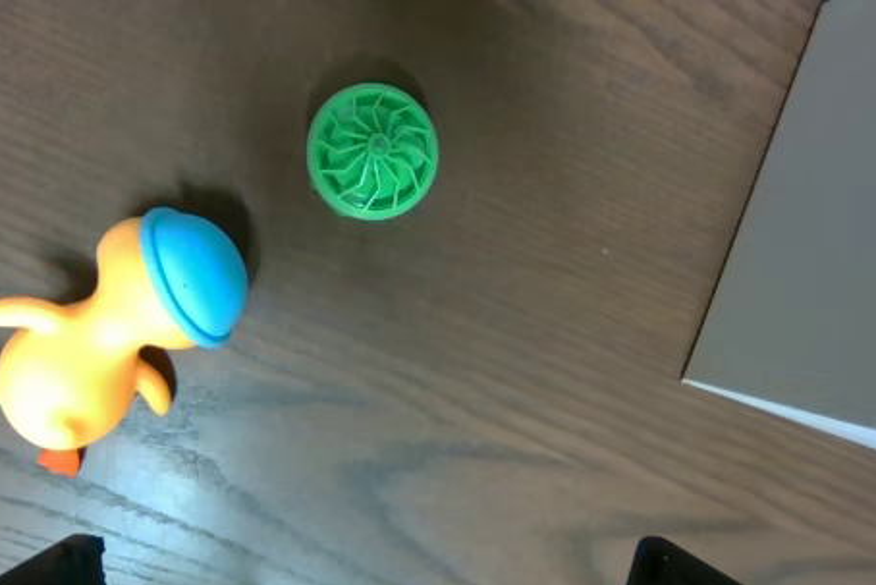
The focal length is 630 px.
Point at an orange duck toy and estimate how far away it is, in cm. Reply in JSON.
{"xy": [166, 302], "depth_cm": 21.3}
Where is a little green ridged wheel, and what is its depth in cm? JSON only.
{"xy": [373, 143], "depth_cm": 23.8}
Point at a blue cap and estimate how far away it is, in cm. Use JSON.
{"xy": [191, 257], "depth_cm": 21.6}
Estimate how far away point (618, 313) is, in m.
0.292
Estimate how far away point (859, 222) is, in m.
0.229
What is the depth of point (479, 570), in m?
0.298
